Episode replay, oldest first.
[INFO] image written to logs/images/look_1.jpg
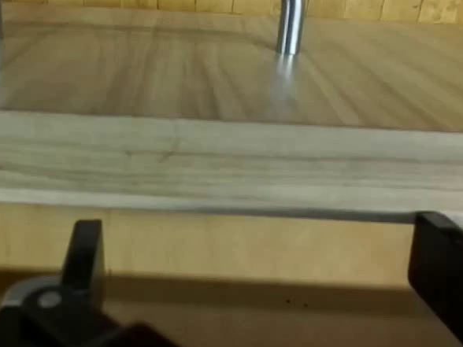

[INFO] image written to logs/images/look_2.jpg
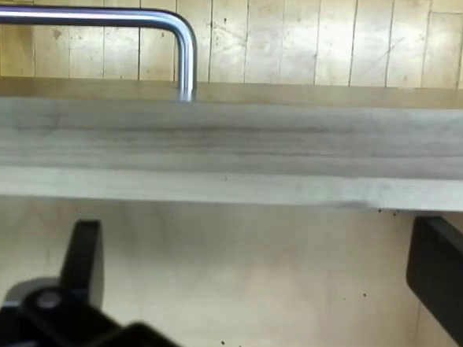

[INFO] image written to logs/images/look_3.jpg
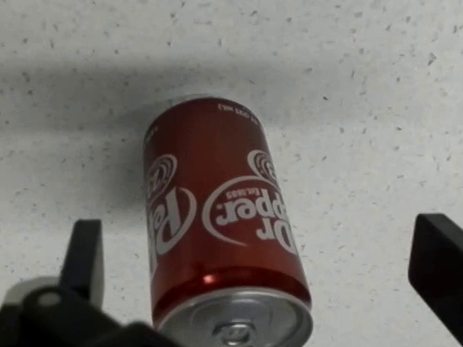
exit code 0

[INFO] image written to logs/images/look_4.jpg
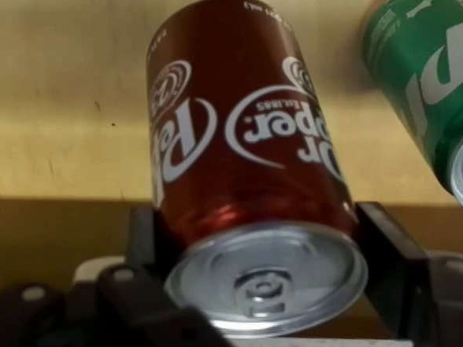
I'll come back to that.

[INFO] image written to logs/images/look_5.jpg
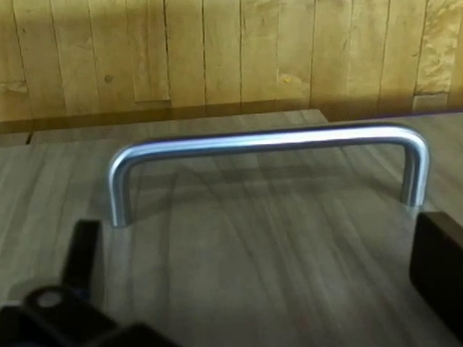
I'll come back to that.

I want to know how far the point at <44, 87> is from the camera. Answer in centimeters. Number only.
90.0

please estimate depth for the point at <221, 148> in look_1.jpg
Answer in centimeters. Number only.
13.2

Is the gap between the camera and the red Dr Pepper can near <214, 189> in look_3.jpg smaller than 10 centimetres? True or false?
False.

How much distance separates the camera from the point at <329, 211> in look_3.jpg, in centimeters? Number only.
32.6

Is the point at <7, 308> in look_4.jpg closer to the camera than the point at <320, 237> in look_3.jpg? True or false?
True.

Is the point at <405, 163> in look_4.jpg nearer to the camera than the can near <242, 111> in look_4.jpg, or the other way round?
can near <242, 111> in look_4.jpg

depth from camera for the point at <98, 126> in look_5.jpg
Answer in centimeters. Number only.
86.8

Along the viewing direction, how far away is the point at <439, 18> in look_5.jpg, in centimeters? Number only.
96.0

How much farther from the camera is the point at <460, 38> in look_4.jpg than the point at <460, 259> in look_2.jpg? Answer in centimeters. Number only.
8.6

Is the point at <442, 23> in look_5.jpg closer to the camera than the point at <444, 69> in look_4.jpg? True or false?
False.

